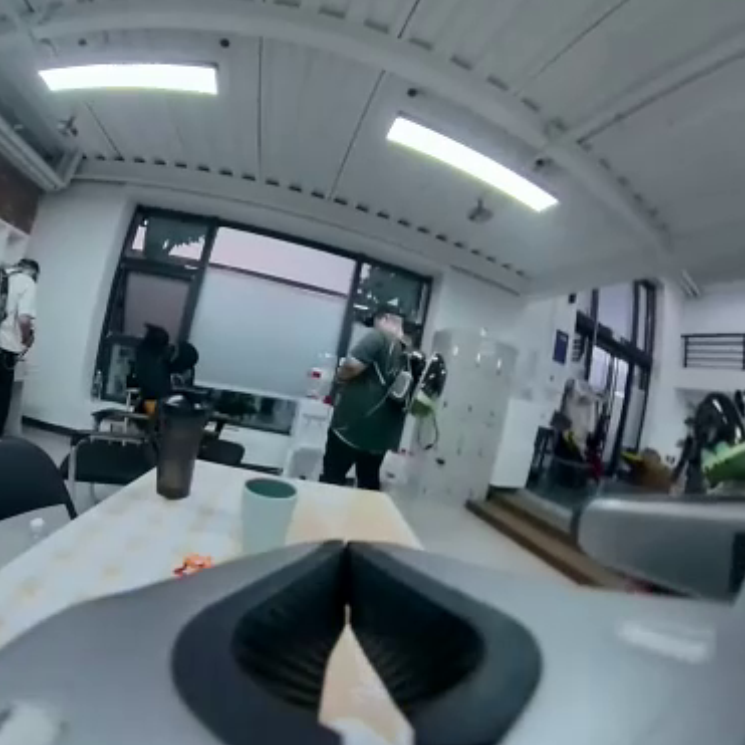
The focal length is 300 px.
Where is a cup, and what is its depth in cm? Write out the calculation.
Location: (270, 513)
Endpoints: (241, 515), (292, 515)
Size in pixels = 292 - 241 = 51 px
Actual size ≈ 6.8 cm
Distance from the camera = focal length × actual size / size in pixels = 300 × 6.8 / 51 = 40.0 cm
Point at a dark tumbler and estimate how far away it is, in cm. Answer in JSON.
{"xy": [177, 448], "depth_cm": 53.1}
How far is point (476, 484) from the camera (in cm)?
303.2
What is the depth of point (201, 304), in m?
3.026
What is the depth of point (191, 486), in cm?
60.9
